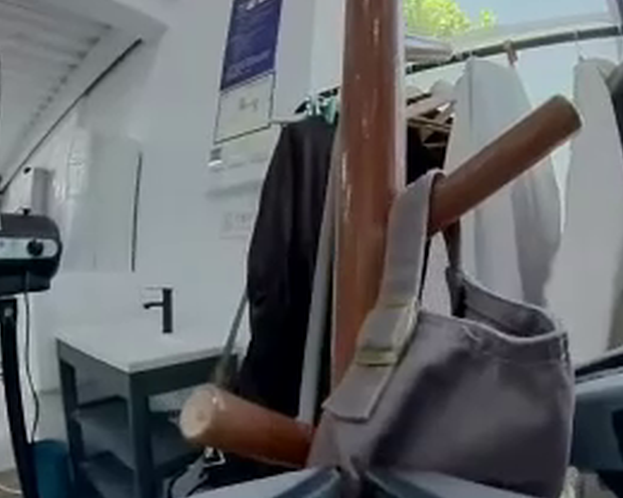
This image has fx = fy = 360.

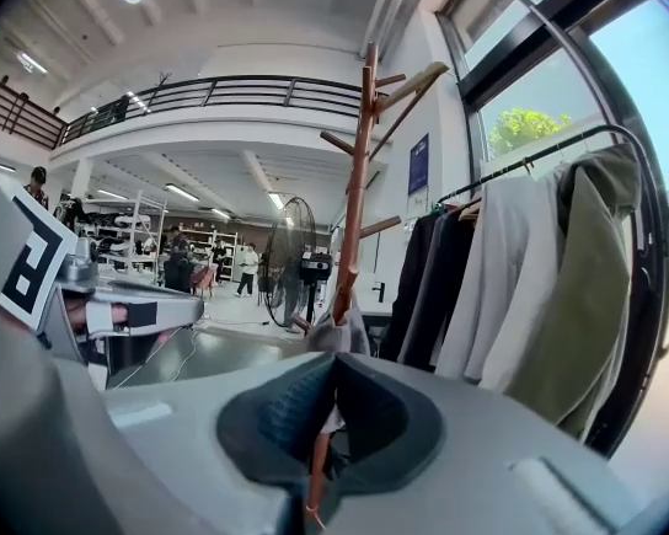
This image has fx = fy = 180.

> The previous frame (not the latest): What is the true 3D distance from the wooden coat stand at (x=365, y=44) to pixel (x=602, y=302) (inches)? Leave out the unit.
15.4
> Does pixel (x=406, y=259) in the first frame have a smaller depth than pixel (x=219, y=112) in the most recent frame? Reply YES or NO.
YES
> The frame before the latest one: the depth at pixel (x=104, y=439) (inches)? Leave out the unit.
42.3
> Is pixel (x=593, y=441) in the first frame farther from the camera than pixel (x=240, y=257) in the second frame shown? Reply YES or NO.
NO
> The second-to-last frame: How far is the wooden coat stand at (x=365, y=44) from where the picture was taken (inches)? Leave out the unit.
6.7
